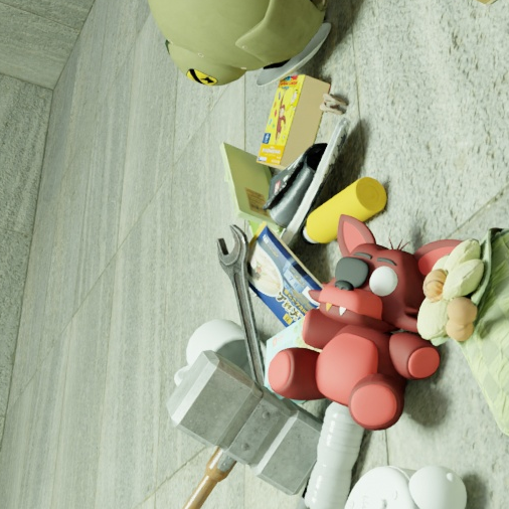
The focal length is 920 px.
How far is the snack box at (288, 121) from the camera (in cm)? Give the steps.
Edges: (307, 75), (279, 169)
True span ~ 13.7 cm
Apparent span = sqrt((307 - 279)**2 + (169 - 75)**2) = 98 px
Depth = focal length * true span / apparent span = 920 * 13.7 / 98 = 128.6 cm
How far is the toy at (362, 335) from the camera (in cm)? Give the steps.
Edges: (440, 240), (368, 430)
True span ~ 20.0 cm
Apparent span = sqrt((440 - 368)**2 + (430 - 240)**2) = 203 px
Depth = focal length * true span / apparent span = 920 * 20.0 / 203 = 90.6 cm
